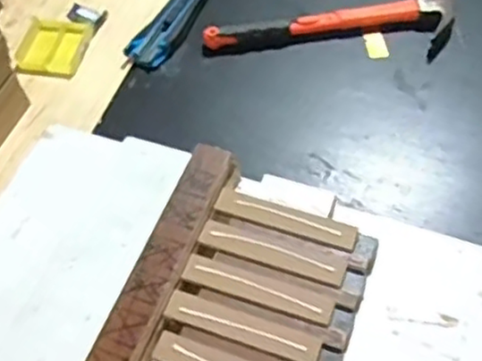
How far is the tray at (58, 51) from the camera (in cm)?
73.9
